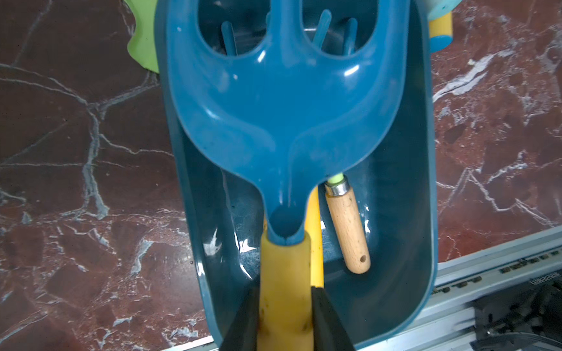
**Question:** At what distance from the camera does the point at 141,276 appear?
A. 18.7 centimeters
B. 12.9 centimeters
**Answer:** A

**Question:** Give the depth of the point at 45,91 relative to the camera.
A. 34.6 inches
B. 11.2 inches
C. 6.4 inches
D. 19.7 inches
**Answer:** C

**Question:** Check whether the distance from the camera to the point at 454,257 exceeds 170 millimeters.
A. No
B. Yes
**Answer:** B

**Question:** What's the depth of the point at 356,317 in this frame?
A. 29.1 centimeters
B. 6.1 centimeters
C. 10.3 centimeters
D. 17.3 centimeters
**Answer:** D

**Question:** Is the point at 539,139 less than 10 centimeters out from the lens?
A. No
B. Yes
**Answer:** A

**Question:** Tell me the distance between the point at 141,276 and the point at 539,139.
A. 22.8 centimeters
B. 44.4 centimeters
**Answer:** B

